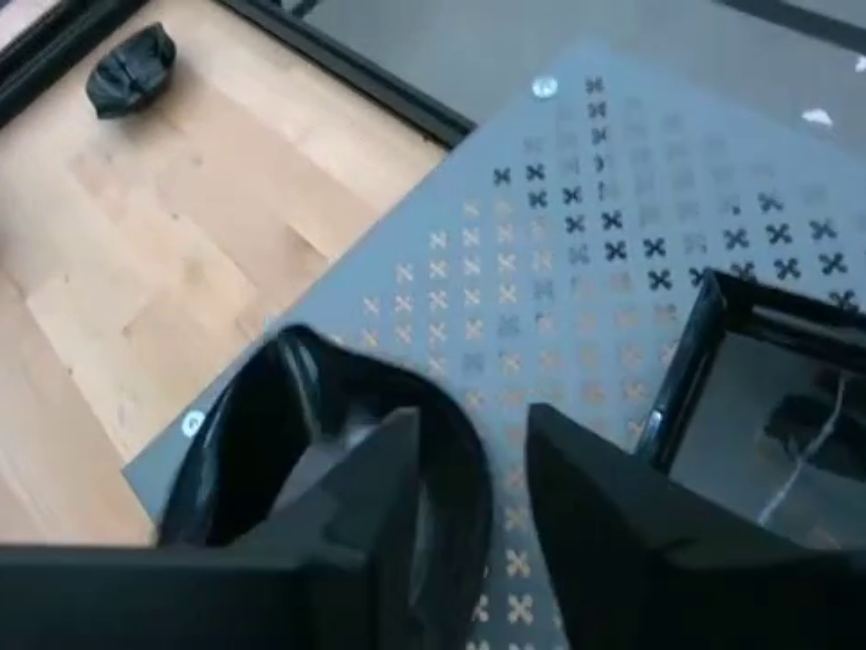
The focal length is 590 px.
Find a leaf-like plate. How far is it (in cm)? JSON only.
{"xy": [134, 67], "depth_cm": 50.0}
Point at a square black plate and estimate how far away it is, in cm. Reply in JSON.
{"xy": [807, 416], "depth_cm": 12.8}
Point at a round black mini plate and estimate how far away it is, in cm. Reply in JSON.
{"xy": [282, 450], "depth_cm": 15.6}
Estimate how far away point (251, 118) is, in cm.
47.7
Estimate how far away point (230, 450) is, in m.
0.152
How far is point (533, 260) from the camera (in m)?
0.185
